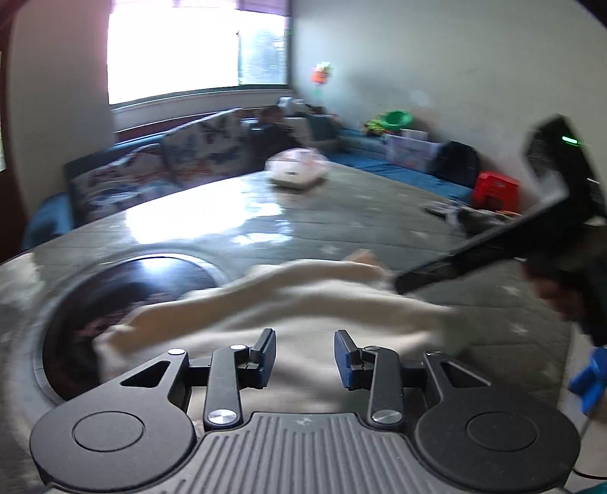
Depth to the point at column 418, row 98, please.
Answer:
188.5 cm
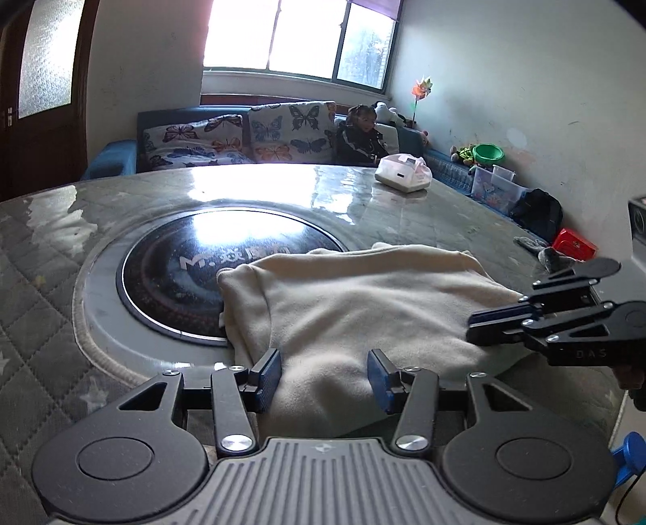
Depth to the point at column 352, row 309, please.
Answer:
20.2 cm
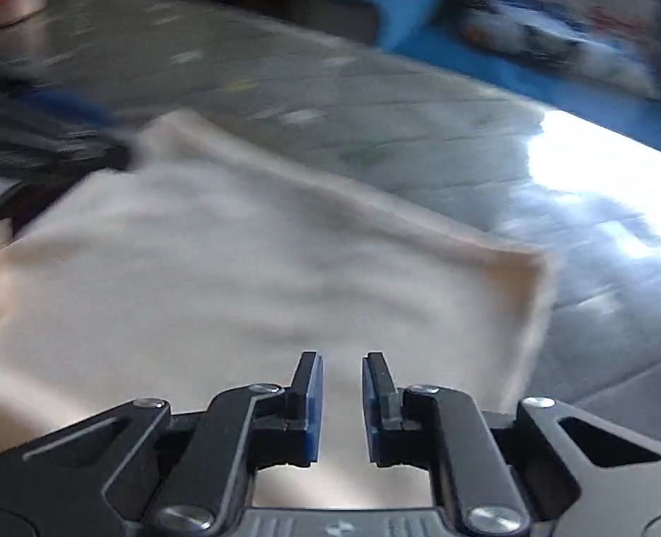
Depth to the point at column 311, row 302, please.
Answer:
26.7 cm
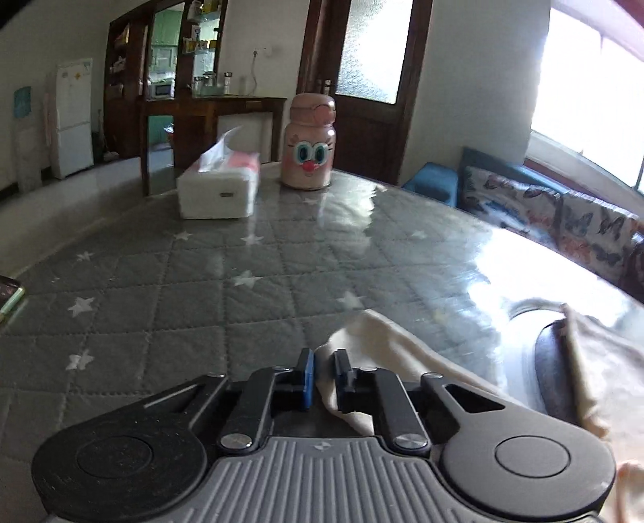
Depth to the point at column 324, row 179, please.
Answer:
45.7 cm
